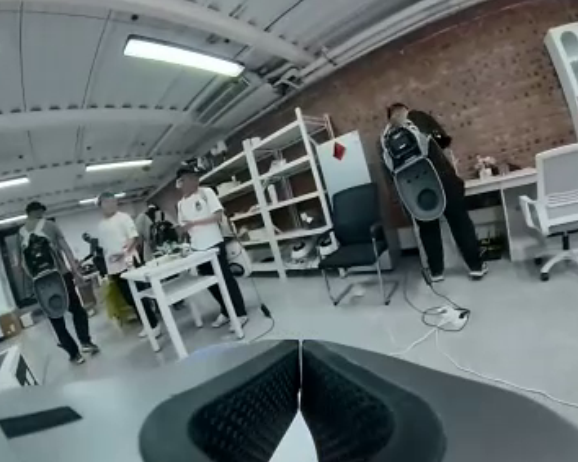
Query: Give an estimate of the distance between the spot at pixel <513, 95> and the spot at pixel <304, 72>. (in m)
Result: 2.21 meters.
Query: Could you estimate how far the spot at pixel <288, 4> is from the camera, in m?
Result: 1.81 meters.
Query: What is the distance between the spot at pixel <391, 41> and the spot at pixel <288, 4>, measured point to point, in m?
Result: 1.21 meters.
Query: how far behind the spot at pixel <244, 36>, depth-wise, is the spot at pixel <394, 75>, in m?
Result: 0.33 meters.
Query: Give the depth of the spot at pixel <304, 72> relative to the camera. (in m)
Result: 2.53 meters.
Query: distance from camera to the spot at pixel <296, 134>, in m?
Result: 2.87 meters.
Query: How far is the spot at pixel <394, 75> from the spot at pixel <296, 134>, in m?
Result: 1.32 meters.
